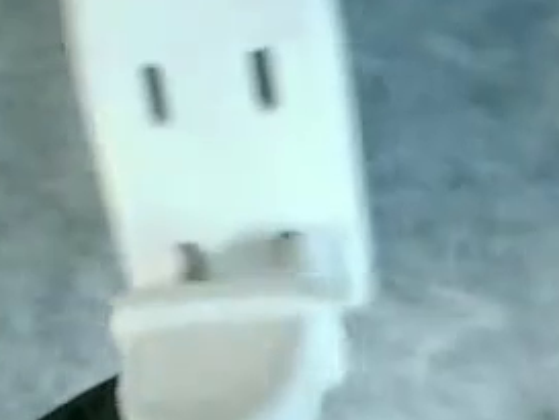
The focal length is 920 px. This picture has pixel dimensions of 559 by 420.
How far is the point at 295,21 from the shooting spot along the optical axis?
0.111m

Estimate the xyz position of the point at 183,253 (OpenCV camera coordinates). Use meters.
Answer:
(-0.012, 0.005, 0.116)

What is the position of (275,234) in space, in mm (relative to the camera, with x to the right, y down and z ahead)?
(-1, 3, 118)

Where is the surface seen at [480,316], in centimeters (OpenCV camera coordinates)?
(3.1, 1.7, 14.5)

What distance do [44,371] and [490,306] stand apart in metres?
0.069

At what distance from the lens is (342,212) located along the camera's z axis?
0.119m

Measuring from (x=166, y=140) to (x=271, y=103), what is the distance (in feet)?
0.045

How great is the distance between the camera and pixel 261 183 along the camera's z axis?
0.117 meters

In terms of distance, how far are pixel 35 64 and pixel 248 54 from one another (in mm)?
29

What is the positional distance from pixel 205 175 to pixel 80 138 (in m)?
0.020

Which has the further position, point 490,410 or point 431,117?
point 490,410

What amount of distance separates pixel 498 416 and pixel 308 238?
0.057 meters

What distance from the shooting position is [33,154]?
124 mm

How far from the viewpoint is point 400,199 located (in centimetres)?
13.6

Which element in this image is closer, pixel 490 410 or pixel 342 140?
pixel 342 140

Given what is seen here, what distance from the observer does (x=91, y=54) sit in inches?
4.33

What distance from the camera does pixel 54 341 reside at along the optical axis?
13.4cm

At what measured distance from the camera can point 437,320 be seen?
0.474 ft

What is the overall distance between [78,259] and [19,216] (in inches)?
0.41

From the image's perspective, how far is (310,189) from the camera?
11.8 cm
